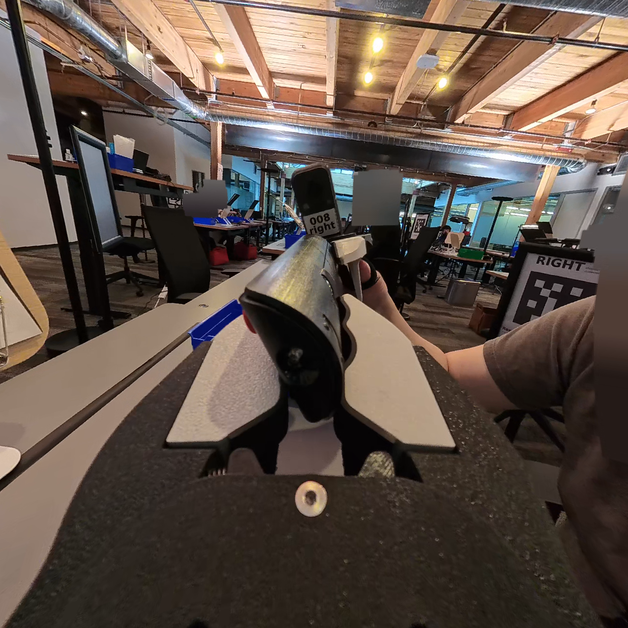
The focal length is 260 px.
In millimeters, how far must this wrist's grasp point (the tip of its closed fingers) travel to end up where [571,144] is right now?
7469

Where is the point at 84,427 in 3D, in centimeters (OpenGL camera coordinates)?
(-31.3, -15.5, -35.9)

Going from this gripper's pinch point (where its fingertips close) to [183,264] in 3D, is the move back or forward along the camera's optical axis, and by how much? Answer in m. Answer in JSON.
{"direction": "forward", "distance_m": 1.251}

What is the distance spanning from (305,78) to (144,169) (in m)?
4.213

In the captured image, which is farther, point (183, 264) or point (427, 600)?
point (183, 264)

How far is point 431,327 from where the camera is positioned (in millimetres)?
3040

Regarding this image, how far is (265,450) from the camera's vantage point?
74mm

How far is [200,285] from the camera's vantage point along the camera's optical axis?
154.8 centimetres

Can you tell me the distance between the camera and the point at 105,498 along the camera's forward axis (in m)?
0.052

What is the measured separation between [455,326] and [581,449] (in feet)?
10.441

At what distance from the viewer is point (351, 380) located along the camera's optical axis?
0.260 feet

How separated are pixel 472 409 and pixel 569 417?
40.1 centimetres

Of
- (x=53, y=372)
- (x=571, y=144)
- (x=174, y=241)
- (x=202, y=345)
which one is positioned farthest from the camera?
(x=571, y=144)

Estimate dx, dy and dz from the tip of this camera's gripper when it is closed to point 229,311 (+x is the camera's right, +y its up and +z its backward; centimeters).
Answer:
(-19.3, -0.3, -45.8)

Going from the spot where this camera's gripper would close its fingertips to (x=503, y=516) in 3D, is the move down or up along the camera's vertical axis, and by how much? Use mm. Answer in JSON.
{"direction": "down", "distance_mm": 47}

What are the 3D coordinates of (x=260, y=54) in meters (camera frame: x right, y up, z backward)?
(-0.865, 4.173, -4.237)

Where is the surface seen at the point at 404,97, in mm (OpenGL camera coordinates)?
(1517, 3616, -4404)

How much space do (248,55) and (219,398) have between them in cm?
527.4

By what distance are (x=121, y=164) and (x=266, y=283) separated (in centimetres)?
256.7

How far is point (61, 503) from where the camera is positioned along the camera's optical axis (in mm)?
270

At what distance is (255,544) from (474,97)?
6.224m

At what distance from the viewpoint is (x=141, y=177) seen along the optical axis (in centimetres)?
205.5

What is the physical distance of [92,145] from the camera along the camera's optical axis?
2.513ft

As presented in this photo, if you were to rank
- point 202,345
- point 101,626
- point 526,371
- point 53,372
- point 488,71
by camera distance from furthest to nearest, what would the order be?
point 488,71
point 53,372
point 526,371
point 202,345
point 101,626

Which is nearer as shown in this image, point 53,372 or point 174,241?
point 53,372

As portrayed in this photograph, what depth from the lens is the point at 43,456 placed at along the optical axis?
313 millimetres

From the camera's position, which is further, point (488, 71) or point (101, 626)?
point (488, 71)
